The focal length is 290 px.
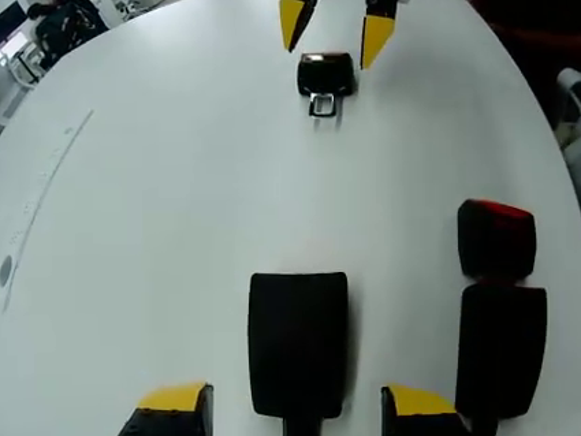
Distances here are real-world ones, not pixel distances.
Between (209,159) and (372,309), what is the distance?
0.547 ft

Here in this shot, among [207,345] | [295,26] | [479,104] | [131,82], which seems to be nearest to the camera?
[207,345]

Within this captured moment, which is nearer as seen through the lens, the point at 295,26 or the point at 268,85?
the point at 295,26

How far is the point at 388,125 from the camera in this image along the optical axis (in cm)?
21.7

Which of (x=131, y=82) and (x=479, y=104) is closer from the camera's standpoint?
(x=479, y=104)

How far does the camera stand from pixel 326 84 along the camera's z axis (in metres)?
0.229

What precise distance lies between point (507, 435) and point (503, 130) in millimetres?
243

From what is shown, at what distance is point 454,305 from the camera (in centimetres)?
14.8

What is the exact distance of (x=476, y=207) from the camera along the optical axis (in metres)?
0.148

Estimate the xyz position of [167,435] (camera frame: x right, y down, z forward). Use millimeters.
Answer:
(-37, 62, 61)

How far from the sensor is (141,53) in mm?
375

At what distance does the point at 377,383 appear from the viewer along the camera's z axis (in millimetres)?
135

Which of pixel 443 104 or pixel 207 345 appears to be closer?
pixel 207 345

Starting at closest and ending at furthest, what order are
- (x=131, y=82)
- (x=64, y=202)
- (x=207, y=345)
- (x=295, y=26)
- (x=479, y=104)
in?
(x=207, y=345) → (x=295, y=26) → (x=479, y=104) → (x=64, y=202) → (x=131, y=82)

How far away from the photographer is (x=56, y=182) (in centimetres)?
26.5

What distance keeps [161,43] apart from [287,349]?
479mm

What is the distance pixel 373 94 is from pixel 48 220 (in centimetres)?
35.7

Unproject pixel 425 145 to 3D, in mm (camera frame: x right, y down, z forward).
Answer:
(104, -58, 203)

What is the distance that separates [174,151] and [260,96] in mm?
93

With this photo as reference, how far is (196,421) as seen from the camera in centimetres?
7.0

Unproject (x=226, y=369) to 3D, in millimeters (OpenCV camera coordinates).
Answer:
(-38, 88, 151)

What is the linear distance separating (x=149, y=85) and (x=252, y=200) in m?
0.246

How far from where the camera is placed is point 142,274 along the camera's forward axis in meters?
0.188
